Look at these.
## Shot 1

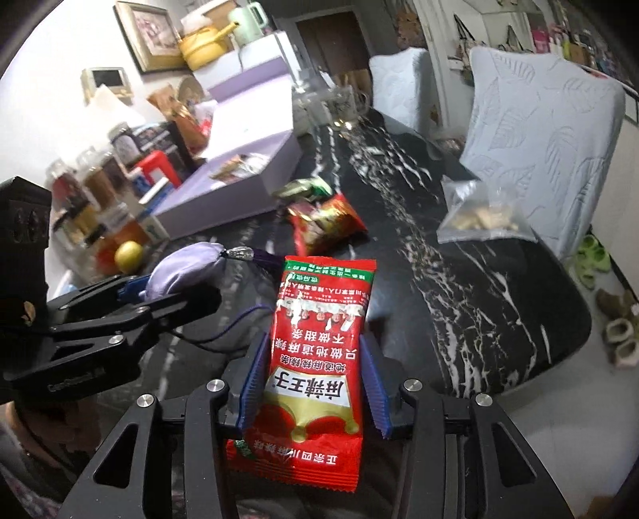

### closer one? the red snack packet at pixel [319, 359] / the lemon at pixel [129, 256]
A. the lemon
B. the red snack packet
B.

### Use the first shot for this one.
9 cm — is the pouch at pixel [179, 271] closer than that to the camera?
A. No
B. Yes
A.

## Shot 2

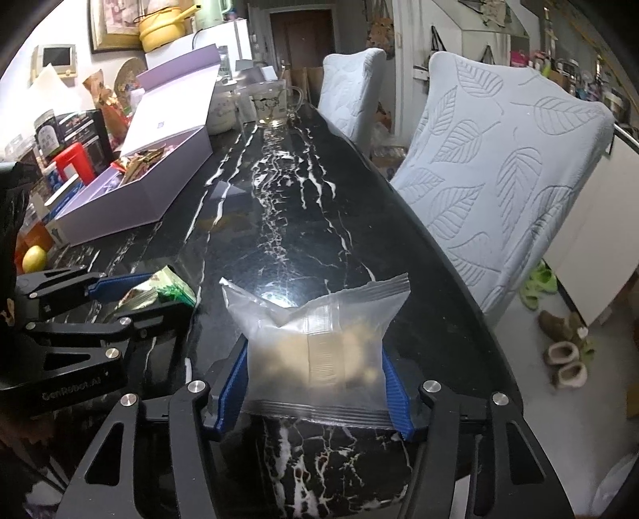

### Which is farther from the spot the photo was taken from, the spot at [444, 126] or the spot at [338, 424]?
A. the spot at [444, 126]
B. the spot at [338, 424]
A.

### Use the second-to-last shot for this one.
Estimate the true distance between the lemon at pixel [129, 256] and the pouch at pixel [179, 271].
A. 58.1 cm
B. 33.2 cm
B.

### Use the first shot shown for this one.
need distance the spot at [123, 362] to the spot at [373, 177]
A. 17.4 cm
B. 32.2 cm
B.

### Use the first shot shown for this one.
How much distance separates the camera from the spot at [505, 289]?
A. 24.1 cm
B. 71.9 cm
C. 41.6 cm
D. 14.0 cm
D.

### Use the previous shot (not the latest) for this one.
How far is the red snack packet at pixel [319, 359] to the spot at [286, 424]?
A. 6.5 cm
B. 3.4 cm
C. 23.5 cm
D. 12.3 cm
B.

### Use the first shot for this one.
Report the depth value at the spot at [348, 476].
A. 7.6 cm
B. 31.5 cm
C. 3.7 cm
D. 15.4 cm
A.

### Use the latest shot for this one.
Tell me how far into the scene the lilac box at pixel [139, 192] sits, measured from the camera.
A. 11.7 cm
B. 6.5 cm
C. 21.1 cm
C.

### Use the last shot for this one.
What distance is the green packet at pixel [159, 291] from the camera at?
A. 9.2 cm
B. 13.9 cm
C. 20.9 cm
B.

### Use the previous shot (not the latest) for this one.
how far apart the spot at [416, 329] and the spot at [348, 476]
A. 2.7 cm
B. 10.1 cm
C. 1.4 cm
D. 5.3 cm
B.

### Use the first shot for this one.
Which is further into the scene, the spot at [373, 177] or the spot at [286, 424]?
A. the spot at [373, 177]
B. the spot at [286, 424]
A.

